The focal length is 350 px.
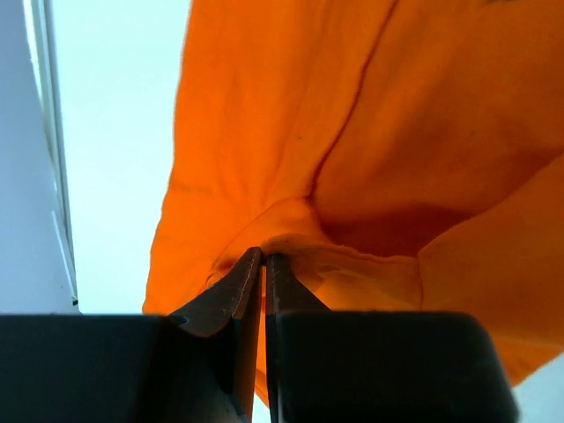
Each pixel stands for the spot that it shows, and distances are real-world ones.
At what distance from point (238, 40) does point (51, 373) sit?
0.165 meters

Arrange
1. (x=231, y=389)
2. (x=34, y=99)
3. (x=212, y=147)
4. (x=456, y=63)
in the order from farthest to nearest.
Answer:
(x=34, y=99)
(x=212, y=147)
(x=456, y=63)
(x=231, y=389)

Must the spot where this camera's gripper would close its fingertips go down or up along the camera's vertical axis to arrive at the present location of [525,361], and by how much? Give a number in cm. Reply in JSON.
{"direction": "down", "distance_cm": 4.4}

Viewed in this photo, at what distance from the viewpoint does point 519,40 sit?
0.358 ft

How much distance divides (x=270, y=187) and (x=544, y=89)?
4.76 inches

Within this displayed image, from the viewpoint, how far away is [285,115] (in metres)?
0.164

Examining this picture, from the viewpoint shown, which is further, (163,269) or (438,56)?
(163,269)

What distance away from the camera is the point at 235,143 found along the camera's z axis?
0.619 feet

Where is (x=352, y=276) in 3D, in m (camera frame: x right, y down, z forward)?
(0.031, 0.025, 0.149)

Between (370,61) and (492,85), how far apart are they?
1.72 inches

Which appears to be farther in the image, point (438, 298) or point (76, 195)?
point (76, 195)

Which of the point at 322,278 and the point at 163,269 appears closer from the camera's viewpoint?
the point at 322,278

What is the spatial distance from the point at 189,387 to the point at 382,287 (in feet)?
0.373

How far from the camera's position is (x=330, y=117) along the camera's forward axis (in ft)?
0.491

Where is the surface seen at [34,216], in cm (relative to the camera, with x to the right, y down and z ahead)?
(-32.6, -0.1, 45.3)

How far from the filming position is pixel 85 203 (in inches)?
14.37

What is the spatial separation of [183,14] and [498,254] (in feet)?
0.642

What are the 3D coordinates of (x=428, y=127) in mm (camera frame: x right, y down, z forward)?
(58, -35, 134)

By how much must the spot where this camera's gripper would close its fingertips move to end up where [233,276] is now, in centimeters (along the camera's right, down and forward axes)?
(-0.9, 0.2, -4.1)

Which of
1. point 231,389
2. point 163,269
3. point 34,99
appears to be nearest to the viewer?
point 231,389

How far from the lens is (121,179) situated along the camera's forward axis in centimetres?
30.1

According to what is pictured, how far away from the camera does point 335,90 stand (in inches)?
5.66

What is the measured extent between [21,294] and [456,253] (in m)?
0.586

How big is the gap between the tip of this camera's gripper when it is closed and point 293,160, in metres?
0.050

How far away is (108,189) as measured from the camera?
32.2 centimetres

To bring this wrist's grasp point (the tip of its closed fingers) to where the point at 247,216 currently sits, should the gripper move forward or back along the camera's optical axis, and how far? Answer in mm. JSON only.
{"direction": "forward", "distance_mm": 57}

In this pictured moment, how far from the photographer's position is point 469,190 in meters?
0.136
